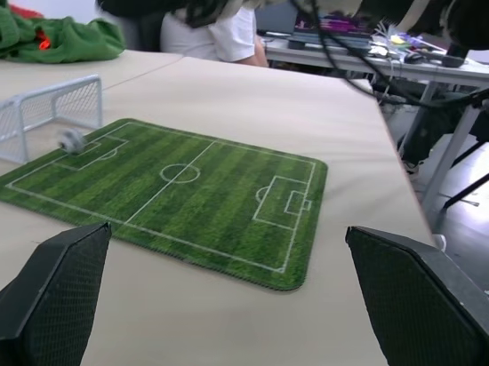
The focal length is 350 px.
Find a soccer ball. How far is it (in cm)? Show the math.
Position in the image: (71, 139)
Edge pixels: (59, 141), (84, 141)
Apparent size = 84 - 59 = 25 px
Actual size ~ 2.2 cm
Distance from the camera = focal length * actual size / apparent size = 350 * 2.2 / 25 = 30.8 cm
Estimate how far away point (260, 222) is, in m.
0.240
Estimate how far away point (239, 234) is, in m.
0.227
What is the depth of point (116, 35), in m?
0.758
